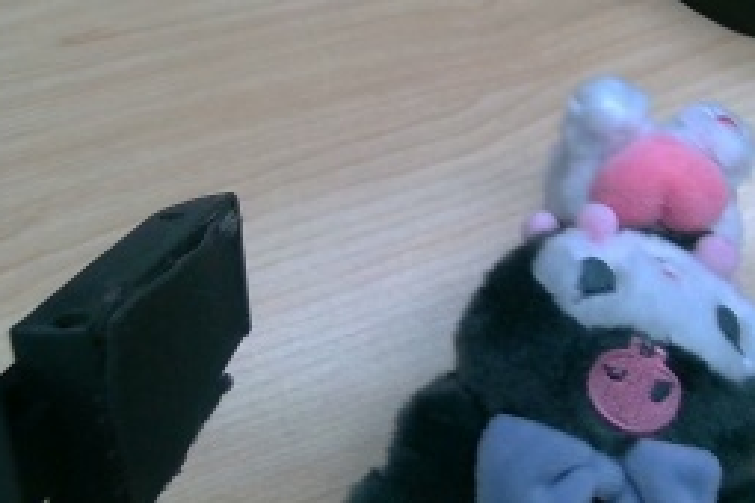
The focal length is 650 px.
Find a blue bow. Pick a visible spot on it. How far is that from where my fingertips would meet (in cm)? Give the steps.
Where the fingertips would meet: pixel (502, 232), depth: about 11.4 cm
Blue bow: pixel (546, 474), depth: about 12.4 cm
Ahead = object depth - fingertip depth = 12.4 - 11.4 = 1.0 cm
Right of the fingertips: about 1.0 cm
Down from the fingertips: about 4.8 cm
Straight-line distance = sqrt(ahead^2 + right^2 + down^2) = sqrt(1.0^2 + 1.0^2 + 4.8^2) = 5.0 cm
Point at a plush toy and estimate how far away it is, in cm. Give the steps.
Pixel: (661, 173)
Edge pixels: (554, 150), (736, 192)
Apparent size = sqrt((736 - 554)^2 + (192 - 150)^2) = 187 px
Real size: about 4.6 cm
Depth = focal length * real size / apparent size = 650 * 4.6 / 187 = 16.0 cm
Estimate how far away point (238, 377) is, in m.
0.183
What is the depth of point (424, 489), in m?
0.135
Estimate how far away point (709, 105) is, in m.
0.167
